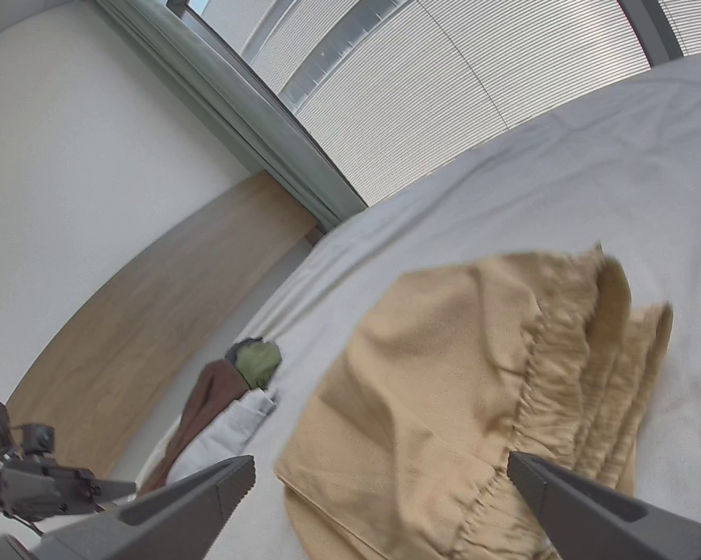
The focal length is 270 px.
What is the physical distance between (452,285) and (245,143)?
1377mm

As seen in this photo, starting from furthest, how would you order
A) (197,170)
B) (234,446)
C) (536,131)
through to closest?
(197,170) > (536,131) > (234,446)

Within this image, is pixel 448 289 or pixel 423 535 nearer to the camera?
pixel 423 535

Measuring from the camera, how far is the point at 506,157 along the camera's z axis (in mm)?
507

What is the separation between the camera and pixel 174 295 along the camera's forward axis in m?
0.895

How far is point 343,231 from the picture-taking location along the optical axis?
3.699ft

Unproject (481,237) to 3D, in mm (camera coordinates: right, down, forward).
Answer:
(159, -56, 314)

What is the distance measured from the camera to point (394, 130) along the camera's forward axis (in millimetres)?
1084

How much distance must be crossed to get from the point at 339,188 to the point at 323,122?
32.4cm

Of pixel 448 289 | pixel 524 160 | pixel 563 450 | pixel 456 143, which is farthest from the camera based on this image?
pixel 456 143

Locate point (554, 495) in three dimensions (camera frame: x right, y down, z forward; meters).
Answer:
(0.056, 0.058, 0.048)

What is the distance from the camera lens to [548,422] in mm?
84

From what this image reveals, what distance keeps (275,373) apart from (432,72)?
112.0 centimetres

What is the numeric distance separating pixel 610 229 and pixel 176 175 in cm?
142.7

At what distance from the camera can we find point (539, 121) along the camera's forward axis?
1.971ft

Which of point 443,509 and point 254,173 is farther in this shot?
point 254,173

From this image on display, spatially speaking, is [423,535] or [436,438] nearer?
[423,535]

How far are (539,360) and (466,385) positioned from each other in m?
0.044

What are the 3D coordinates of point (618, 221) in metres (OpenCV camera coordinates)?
(0.225, -0.060, 0.169)

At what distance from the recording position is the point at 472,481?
0.086 metres

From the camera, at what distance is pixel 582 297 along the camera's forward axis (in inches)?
3.97

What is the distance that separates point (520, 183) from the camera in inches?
14.02

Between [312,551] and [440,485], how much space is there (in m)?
0.106
